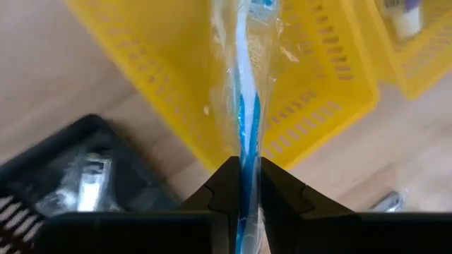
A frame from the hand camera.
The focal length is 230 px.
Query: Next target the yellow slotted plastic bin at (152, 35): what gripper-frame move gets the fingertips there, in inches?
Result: 2.3 to the left, 2.4 up and 2.4 forward
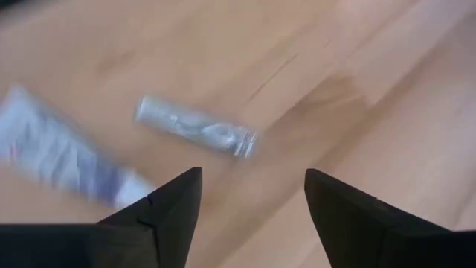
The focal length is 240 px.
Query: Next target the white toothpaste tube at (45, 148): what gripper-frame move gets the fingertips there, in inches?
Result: 4.5 to the left, 0.1 up and 0.9 forward
